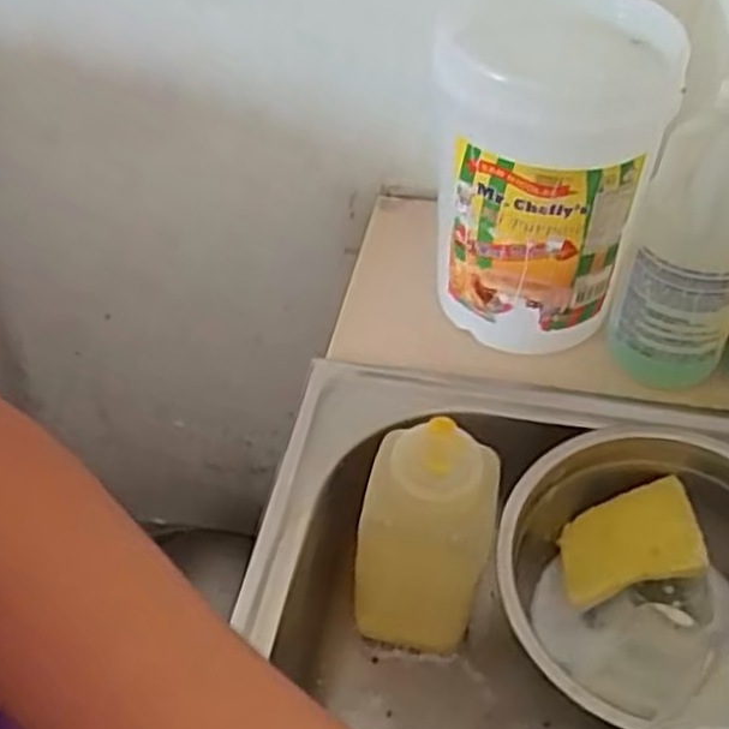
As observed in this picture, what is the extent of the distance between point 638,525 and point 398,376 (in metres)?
0.202

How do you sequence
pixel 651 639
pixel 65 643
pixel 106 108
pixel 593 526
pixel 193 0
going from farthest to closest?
pixel 106 108
pixel 193 0
pixel 593 526
pixel 651 639
pixel 65 643

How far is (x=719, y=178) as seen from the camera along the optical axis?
54.3 cm

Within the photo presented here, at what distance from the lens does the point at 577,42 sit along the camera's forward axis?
0.594 metres

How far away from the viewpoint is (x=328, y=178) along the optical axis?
0.813 metres

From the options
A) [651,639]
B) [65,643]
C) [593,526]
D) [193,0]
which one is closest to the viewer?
[65,643]

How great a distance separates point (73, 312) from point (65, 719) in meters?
0.779

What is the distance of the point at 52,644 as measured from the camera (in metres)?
0.273

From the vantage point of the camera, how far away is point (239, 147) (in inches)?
32.14

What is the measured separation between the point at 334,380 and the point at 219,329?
379 millimetres

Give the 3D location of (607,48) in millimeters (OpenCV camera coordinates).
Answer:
(166, -217, 589)

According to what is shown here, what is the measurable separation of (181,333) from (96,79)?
289mm

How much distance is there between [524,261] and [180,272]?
18.05 inches

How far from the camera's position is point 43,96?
0.828 m

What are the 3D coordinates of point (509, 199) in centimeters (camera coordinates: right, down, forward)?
(9.3, -10.5, 55.4)

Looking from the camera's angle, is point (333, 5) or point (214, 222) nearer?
point (333, 5)

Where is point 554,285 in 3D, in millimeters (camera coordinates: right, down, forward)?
(131, -55, 596)

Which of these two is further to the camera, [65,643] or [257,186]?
[257,186]

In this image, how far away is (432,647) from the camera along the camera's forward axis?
60.8 cm

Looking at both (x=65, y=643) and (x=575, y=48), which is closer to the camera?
(x=65, y=643)

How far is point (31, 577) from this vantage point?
279 mm

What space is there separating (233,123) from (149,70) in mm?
87

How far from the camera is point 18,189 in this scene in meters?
0.902
